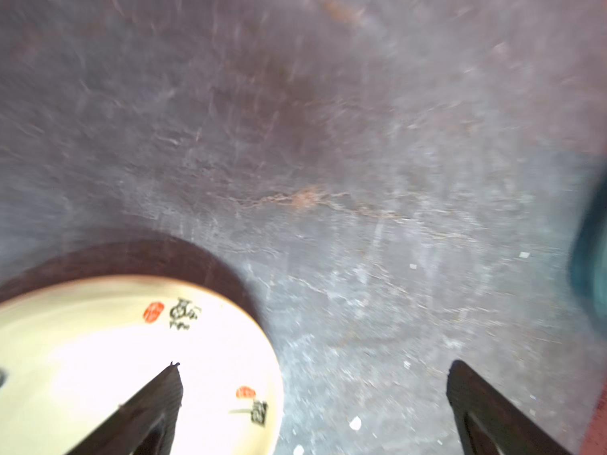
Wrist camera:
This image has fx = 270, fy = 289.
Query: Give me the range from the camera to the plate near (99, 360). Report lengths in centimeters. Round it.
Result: 13 centimetres
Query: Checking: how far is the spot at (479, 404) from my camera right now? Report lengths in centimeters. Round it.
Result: 8 centimetres
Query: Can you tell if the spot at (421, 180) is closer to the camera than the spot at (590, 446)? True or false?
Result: true
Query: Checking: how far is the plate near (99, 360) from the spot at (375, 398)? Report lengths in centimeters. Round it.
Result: 19 centimetres
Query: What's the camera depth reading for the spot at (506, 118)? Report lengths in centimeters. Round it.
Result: 23 centimetres
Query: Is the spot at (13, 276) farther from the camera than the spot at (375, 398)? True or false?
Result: false
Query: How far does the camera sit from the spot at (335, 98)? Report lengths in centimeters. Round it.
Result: 16 centimetres
